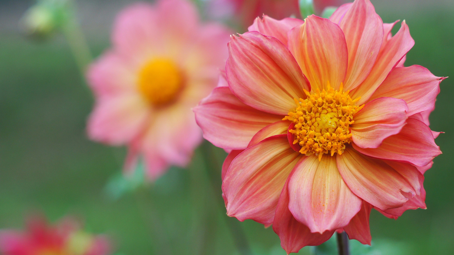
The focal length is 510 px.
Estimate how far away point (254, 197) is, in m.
0.17
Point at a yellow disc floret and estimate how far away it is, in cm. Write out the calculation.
Position in the image: (323, 121)
Opposite edges: (299, 152), (347, 91)
Size in pixels = √((347 − 299)² + (152 − 91)²) = 78 px
True size ≈ 2.7 cm
Distance from the camera = focal length × true size / size in pixels = 510 × 2.7 / 78 = 17.7 cm
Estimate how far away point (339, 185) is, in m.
0.17
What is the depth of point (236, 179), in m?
0.16
